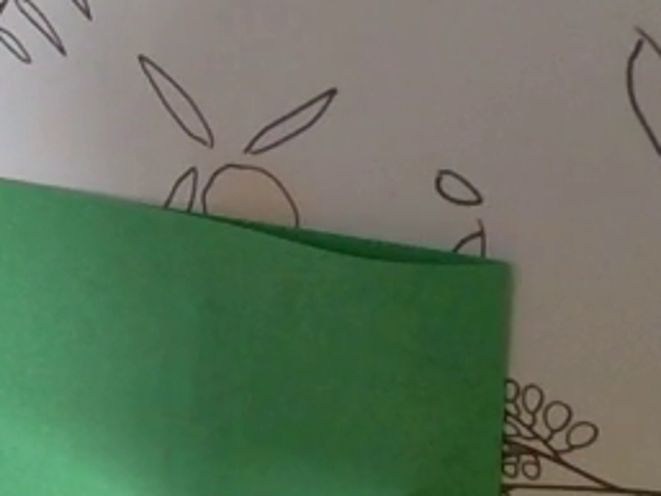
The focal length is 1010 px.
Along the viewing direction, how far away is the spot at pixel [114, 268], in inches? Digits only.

3.7

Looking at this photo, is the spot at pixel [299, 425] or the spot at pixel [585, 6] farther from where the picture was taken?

spot at pixel [299, 425]

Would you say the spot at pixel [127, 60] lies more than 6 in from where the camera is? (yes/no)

no

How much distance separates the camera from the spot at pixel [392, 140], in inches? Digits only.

3.0

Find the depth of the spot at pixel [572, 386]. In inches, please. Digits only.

3.1

